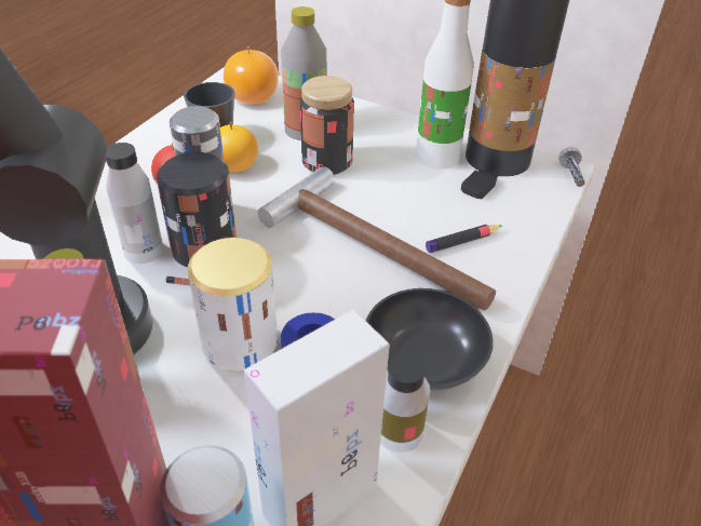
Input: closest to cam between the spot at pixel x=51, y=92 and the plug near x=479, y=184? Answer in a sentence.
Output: Of the spot at pixel x=51, y=92 and the plug near x=479, y=184, the shallower in depth is the plug near x=479, y=184.
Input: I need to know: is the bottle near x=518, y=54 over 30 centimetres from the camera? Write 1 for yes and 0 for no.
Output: 1
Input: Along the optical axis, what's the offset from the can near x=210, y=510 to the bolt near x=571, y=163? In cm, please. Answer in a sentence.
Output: With the can near x=210, y=510 set to zero depth, the bolt near x=571, y=163 sits at 47.4 centimetres.
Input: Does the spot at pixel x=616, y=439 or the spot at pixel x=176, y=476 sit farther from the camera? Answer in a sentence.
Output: In terms of distance to the camera, between the spot at pixel x=616, y=439 and the spot at pixel x=176, y=476 the larger belongs to the spot at pixel x=616, y=439.
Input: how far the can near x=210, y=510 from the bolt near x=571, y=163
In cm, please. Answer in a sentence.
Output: The can near x=210, y=510 and the bolt near x=571, y=163 are 66.3 centimetres apart.
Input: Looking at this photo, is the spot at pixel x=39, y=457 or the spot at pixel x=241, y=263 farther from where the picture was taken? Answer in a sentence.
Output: When the spot at pixel x=39, y=457 and the spot at pixel x=241, y=263 are compared by camera distance, the farther is the spot at pixel x=241, y=263.
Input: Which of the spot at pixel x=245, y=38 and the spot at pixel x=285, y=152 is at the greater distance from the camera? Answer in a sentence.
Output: Comparing the spot at pixel x=285, y=152 and the spot at pixel x=245, y=38, the more distant object is the spot at pixel x=245, y=38.
